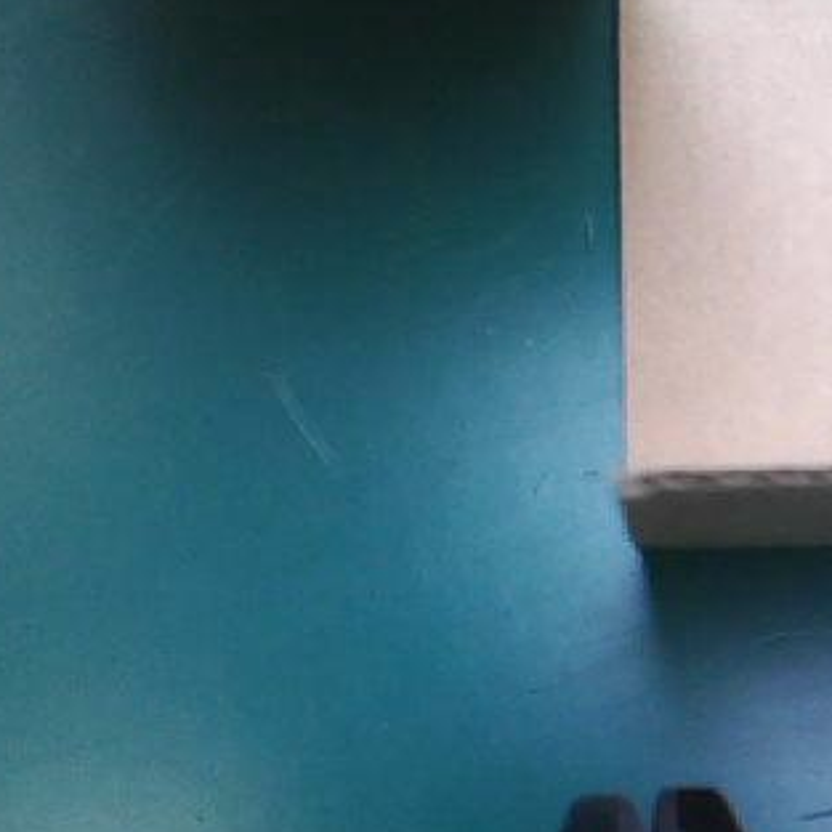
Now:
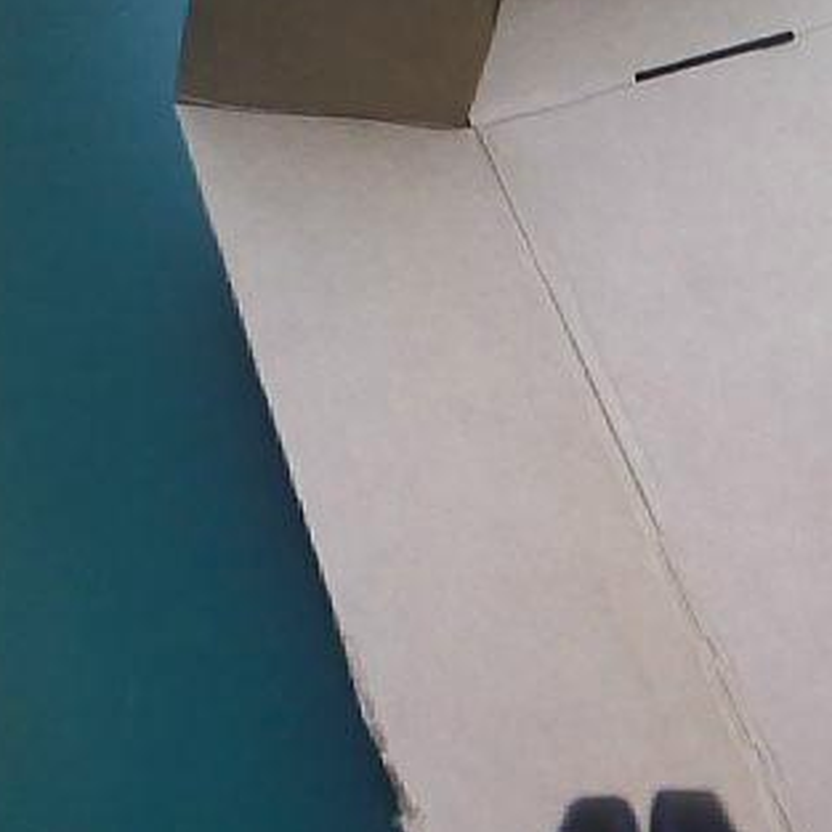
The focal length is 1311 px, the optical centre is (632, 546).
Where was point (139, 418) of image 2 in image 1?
out of view
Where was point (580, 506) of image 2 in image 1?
out of view
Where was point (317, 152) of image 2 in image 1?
out of view
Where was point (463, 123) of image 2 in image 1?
out of view
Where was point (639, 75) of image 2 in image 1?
out of view
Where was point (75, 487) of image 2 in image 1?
out of view
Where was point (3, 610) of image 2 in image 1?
out of view
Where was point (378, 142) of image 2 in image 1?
out of view
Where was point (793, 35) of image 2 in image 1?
out of view
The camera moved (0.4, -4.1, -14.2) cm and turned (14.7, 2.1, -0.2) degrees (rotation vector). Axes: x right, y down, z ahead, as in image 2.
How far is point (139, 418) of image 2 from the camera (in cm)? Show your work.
Match in image 1: out of view, so can't triangulate
Depth by eye ≈ 39.4 cm
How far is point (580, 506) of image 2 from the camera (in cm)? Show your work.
Match in image 1: out of view, so can't triangulate
Depth by eye ≈ 38.5 cm
